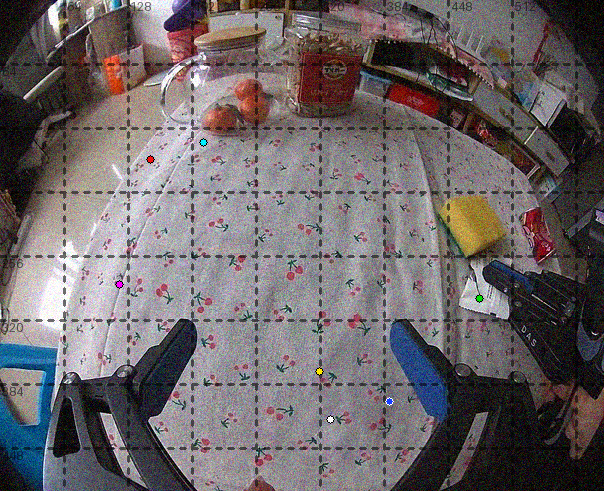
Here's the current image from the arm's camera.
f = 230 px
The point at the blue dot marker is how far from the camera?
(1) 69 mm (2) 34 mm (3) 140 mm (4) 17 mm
(3) 140 mm

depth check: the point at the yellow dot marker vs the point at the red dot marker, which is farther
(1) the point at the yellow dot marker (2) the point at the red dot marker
(2) the point at the red dot marker

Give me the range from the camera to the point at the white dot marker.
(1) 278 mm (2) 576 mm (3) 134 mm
(3) 134 mm

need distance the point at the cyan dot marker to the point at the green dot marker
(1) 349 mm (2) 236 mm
(1) 349 mm

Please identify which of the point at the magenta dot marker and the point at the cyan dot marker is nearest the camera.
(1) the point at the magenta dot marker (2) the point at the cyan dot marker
(1) the point at the magenta dot marker

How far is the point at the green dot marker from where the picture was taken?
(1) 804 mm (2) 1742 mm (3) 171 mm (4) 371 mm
(3) 171 mm

